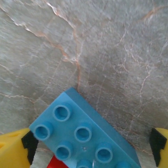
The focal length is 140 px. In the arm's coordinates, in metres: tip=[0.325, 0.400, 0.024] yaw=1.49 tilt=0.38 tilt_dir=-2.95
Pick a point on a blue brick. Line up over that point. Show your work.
Blue brick: at (81, 134)
Where the gripper would land: (93, 134)
Error right in the picture ≈ -0.006 m
Error up in the picture ≈ 0.008 m
Picture right, in the arm's axes = (cos(yaw), sin(yaw)) = (cos(1.49), sin(1.49)) = (0.081, 0.997)
Picture up, in the arm's axes = (-sin(yaw), cos(yaw)) = (-0.997, 0.081)
Move = error right × picture right + error up × picture up = -0.006 × (0.081, 0.997) + 0.008 × (-0.997, 0.081) = (-0.008, -0.005) m
New position = tip + move = (0.325, 0.400) + (-0.008, -0.005) = (0.317, 0.395) m
Length of the move = √((-0.008)² + (-0.005)²) = 0.009 m
Lined up before the move (within 0.02 m)? 0.009 < 0.02, so yes
